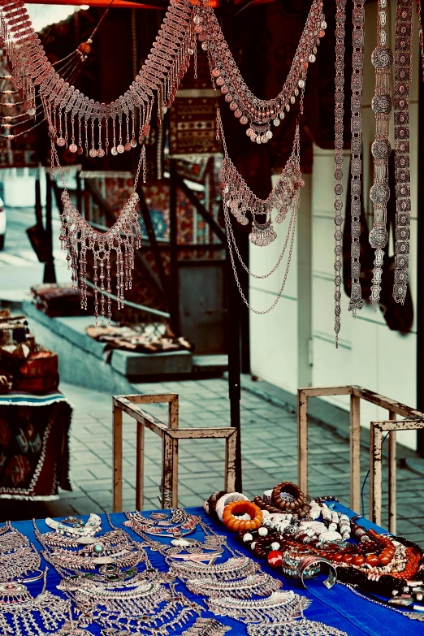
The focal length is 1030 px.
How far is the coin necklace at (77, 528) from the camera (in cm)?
387.3
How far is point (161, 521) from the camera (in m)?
3.906
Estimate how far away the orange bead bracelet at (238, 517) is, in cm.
384.8
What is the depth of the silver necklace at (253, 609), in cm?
311.1
